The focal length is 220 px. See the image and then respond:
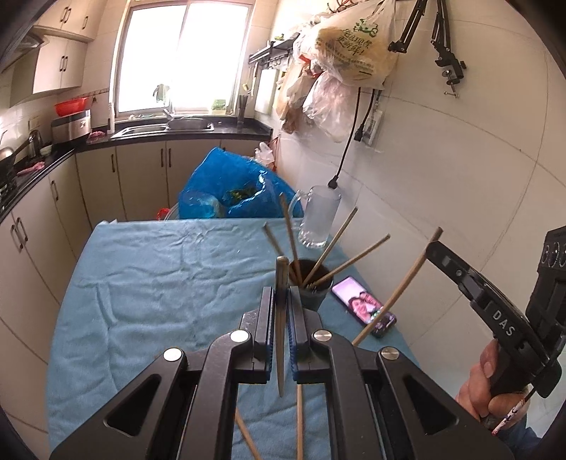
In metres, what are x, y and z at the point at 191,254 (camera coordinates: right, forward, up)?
(-0.209, 0.474, -0.041)

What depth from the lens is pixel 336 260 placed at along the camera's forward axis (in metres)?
0.56

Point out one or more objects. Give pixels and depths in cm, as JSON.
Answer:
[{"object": "blue cloth", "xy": [142, 282], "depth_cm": 37.4}]

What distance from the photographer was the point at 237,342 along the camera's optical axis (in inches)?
2.95

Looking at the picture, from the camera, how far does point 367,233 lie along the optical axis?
65.6 centimetres

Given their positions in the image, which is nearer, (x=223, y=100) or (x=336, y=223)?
(x=336, y=223)

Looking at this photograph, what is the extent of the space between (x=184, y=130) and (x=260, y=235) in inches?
44.06

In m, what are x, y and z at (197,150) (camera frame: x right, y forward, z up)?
(-0.555, 1.283, 0.570)

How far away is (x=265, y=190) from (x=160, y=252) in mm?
392

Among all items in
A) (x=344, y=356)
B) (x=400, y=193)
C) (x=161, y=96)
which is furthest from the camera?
(x=161, y=96)

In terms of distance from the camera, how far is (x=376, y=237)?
24.46 inches

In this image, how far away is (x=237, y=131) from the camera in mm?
1358

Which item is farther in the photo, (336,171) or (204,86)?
(204,86)

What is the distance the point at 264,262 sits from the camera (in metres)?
0.51

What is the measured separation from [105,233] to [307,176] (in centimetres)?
85.3

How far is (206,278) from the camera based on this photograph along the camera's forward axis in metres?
0.43

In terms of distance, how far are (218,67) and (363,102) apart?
157.8 centimetres

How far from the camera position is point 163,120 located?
1459 mm
